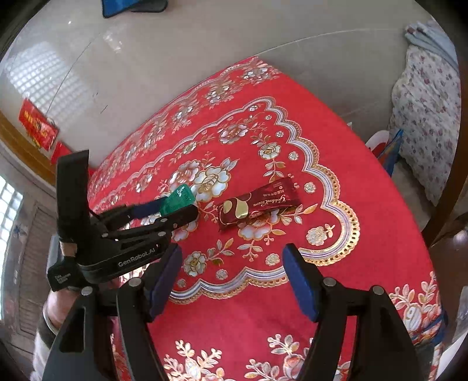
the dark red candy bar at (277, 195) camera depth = 167 millimetres
